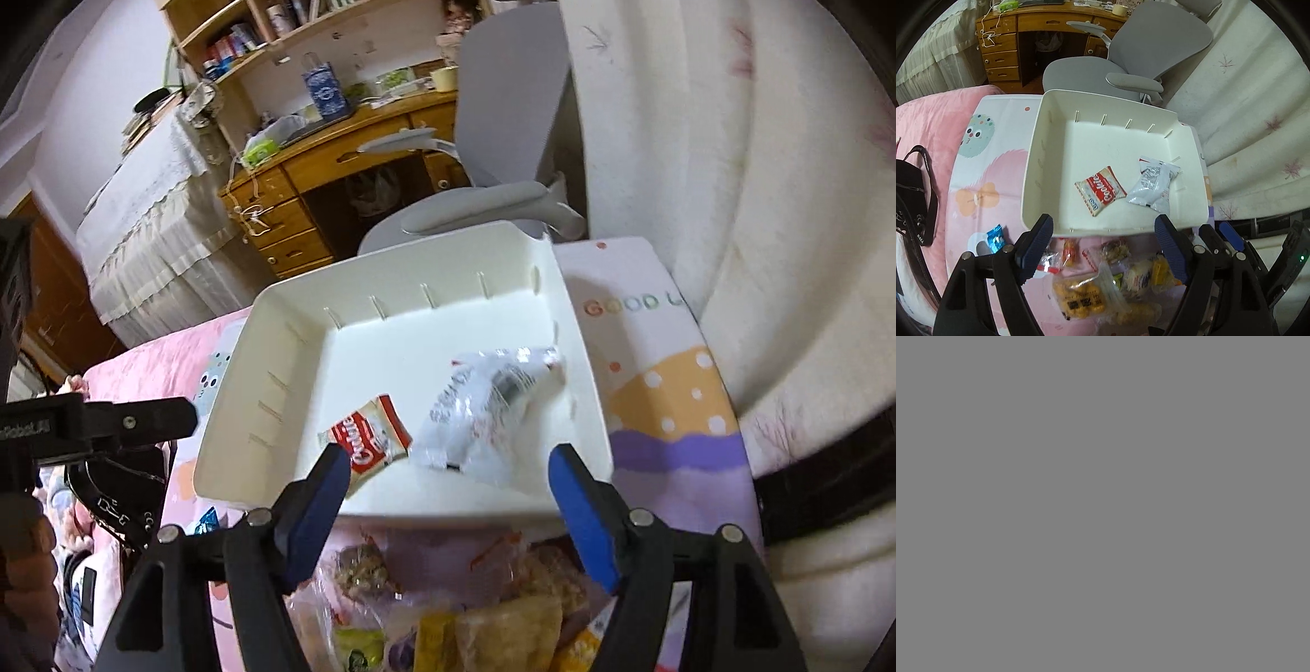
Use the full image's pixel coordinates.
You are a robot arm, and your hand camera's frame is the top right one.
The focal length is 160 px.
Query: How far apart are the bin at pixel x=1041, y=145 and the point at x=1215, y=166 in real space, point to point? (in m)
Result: approx. 0.449 m
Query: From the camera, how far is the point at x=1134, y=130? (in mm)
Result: approx. 368 mm
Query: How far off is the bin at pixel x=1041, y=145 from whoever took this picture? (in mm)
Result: approx. 266 mm
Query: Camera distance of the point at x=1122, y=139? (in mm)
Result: approx. 353 mm
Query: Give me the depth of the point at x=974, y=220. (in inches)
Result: approx. 8.7 in
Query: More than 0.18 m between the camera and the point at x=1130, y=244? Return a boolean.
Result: true
